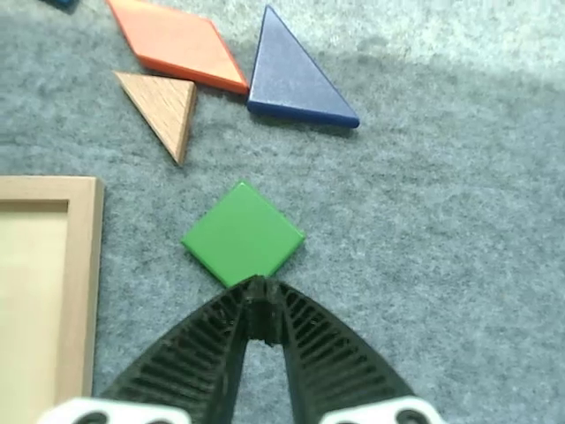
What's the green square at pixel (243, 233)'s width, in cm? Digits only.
3.5

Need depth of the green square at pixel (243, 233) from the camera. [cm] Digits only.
15.7

